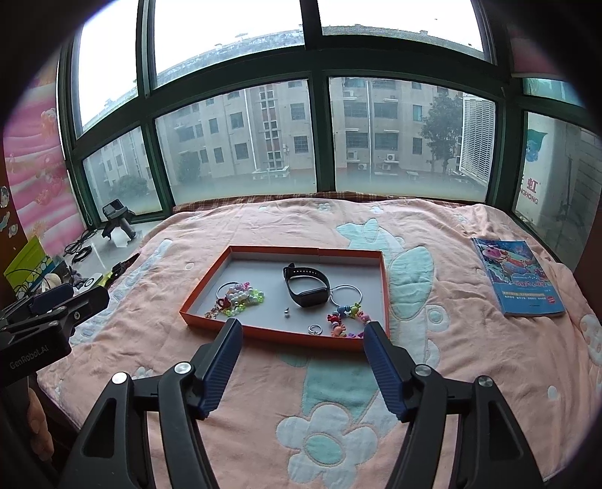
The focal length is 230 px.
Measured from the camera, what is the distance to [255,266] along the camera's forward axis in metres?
0.441

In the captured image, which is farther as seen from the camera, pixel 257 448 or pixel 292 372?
pixel 292 372

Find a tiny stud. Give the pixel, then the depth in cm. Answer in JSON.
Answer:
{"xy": [287, 312], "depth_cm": 33.3}

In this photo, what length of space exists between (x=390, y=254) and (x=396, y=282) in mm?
88

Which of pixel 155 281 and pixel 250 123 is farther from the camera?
pixel 250 123

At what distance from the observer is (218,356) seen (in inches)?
3.24

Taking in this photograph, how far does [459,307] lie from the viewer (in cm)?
29.6

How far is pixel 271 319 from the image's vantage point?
328 millimetres

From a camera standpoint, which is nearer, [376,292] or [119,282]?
[376,292]

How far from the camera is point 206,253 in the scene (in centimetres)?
50.4

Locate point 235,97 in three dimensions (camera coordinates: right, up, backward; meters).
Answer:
(-0.203, 0.497, -0.556)

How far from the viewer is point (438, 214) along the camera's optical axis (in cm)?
54.1

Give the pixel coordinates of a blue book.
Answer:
(517, 277)

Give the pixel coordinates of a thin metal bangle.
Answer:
[346, 295]

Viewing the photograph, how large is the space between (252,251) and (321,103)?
1.459 feet

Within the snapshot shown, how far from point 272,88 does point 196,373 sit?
2.342ft

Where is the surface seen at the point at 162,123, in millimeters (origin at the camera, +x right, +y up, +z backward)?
(-500, 491, -609)

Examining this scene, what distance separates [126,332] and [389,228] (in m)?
0.600

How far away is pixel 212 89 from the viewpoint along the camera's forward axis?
513mm

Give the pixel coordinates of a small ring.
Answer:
(314,330)

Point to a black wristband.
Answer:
[307, 288]

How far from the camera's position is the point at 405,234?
19.33 inches
